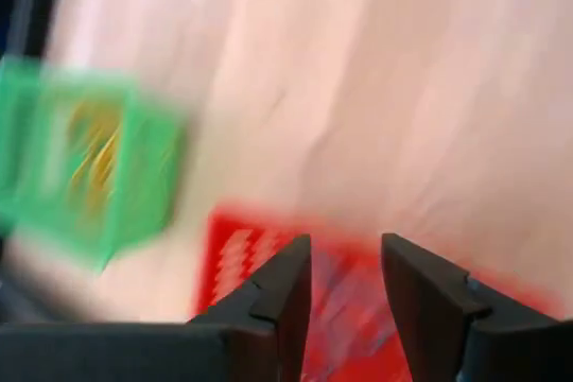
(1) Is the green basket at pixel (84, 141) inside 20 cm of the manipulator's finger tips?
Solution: no
